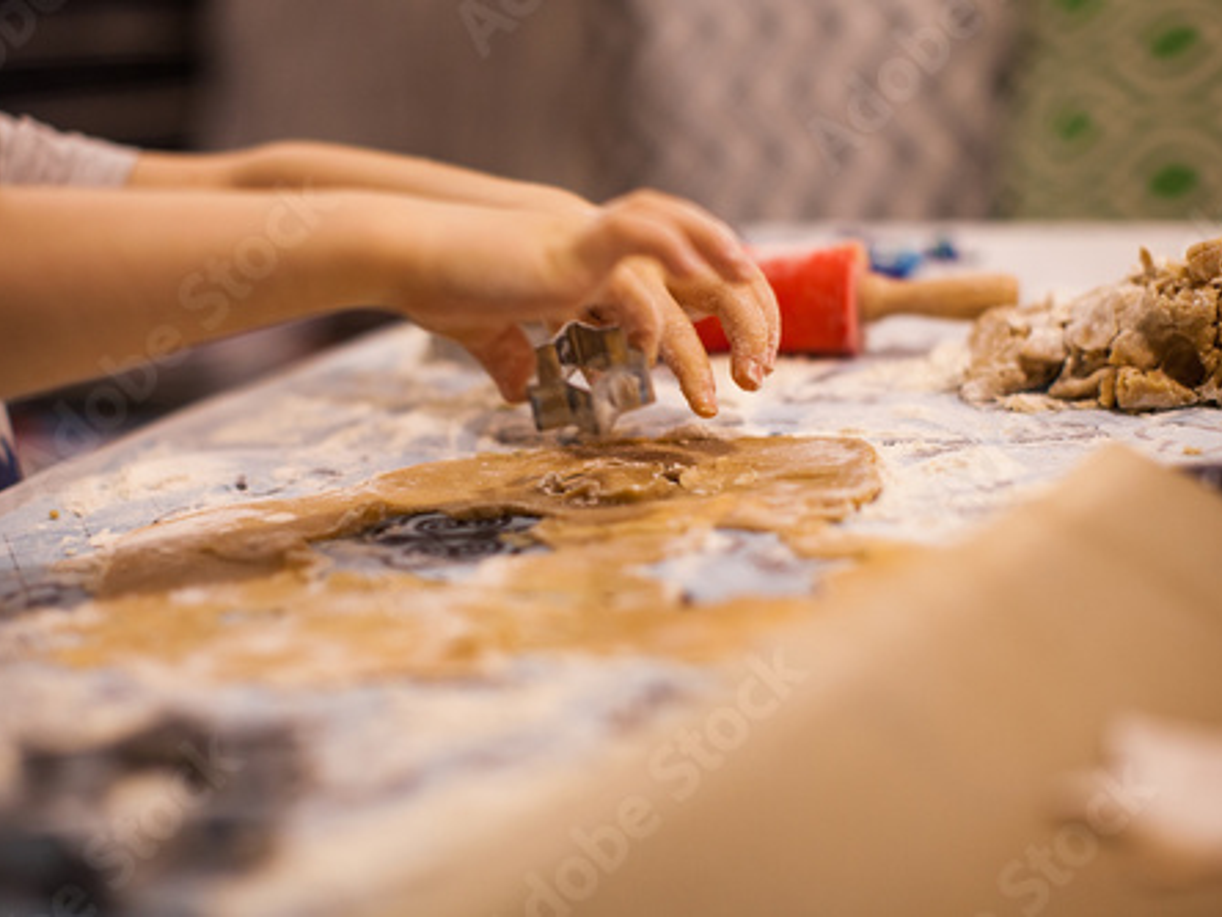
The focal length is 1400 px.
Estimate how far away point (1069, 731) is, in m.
0.354
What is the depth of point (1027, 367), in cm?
58.6
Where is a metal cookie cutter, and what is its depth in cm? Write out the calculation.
Location: (598, 378)
Edges: (529, 397), (645, 362)
Apparent size = sqrt((645 - 529)^2 + (397 - 362)^2) = 121 px
Physical size ≈ 4.7 cm
Distance = focal length * physical size / apparent size = 1400 * 4.7 / 121 = 54.4 cm
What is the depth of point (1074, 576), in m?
0.384
